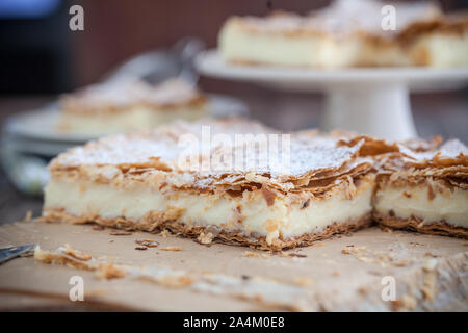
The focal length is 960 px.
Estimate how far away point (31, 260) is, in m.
0.50
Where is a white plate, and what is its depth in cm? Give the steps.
Location: (51, 131)
Endpoints: (7, 131), (247, 106)
Size in pixels = √((247 − 7)² + (131 − 106)²) = 241 px
Physical size ≈ 18.8 cm
Depth = focal length × physical size ÷ size in pixels = 960 × 18.8 ÷ 241 = 74.9 cm
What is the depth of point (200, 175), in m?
0.52
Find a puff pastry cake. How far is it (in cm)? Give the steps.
Location: (129, 106)
Endpoints: (59, 116), (206, 99)
Size in pixels = √((206 − 59)² + (116 − 99)²) = 148 px
Physical size ≈ 11.8 cm
Depth = focal length × physical size ÷ size in pixels = 960 × 11.8 ÷ 148 = 76.5 cm
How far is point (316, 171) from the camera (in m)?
0.52
